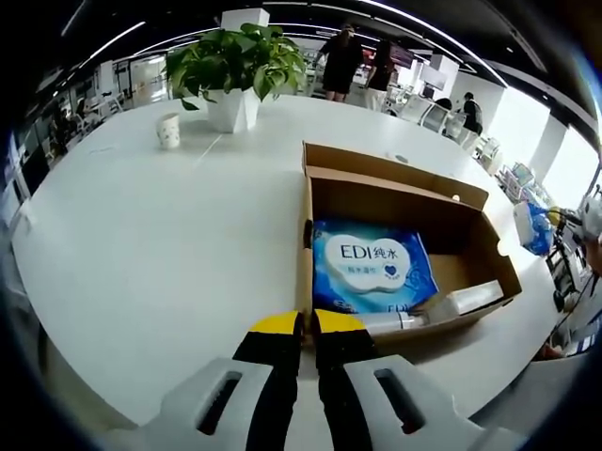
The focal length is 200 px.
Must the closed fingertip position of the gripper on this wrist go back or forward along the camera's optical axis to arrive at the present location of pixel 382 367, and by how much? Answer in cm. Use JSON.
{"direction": "back", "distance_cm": 7.1}

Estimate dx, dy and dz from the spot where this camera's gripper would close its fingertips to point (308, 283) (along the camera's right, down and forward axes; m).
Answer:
(0.004, -0.011, 0.003)

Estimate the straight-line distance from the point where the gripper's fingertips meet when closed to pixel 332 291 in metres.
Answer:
0.06

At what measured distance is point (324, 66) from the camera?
84.98 inches

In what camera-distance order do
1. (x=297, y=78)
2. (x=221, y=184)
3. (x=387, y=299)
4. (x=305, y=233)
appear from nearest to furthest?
(x=305, y=233) < (x=387, y=299) < (x=221, y=184) < (x=297, y=78)

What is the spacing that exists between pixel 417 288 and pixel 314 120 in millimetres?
593

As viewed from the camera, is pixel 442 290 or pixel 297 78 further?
pixel 297 78

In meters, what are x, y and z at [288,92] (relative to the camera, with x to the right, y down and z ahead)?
(-0.302, -2.067, 2.635)

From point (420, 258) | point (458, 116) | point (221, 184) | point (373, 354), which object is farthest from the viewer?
point (458, 116)

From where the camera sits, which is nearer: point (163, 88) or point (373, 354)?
point (373, 354)

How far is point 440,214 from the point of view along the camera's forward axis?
0.783 ft

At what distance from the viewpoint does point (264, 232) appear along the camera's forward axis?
0.861 ft

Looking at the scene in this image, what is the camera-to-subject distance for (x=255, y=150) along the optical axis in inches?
16.12

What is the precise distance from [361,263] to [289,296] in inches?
3.44

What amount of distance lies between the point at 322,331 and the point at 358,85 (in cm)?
328.6

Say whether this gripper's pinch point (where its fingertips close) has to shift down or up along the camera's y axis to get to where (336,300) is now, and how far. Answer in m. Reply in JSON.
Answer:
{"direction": "down", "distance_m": 0.021}

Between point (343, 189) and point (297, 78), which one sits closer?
point (343, 189)

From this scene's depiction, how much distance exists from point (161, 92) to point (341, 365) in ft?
15.96

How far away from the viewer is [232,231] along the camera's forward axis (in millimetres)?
255

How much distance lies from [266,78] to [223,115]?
167 millimetres

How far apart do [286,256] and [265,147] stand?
289 millimetres

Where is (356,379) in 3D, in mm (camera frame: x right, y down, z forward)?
(16, 51, 49)

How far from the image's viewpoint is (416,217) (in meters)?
0.24

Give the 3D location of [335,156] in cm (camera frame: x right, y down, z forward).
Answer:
(5.0, -12.0, 34.1)

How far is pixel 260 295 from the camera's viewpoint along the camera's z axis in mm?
202

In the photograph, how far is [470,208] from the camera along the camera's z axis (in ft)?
0.75

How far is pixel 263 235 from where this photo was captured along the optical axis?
0.26 metres
